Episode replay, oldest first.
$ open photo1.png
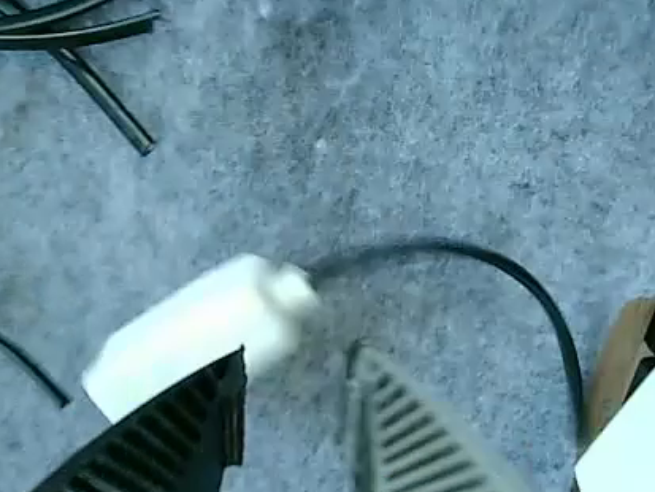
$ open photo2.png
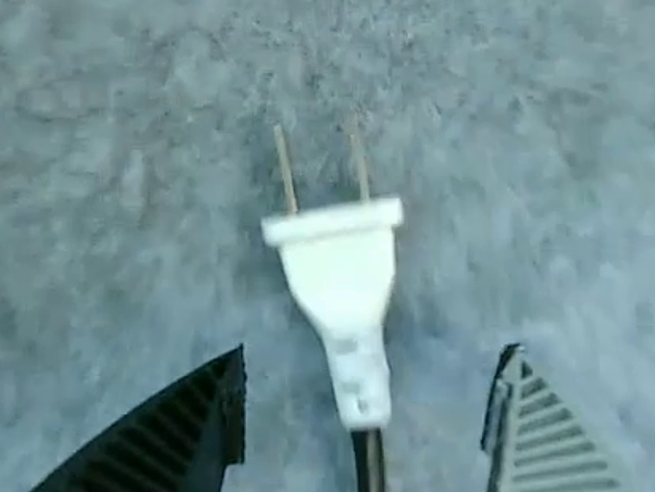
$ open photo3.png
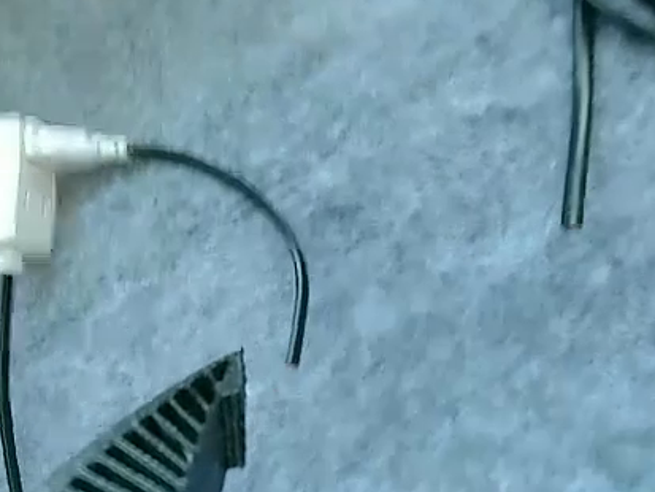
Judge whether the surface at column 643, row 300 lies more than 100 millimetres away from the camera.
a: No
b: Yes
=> b
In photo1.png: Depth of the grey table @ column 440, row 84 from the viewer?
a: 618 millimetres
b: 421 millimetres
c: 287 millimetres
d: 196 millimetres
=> d
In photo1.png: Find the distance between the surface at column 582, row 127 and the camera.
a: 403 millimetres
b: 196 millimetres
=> b
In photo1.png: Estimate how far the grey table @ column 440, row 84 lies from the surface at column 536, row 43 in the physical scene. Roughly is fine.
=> 26 millimetres.
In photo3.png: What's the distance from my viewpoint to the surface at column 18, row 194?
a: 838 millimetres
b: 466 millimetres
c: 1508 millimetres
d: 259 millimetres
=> d
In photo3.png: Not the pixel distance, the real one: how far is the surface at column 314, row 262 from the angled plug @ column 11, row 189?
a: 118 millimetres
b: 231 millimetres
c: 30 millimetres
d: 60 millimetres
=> a
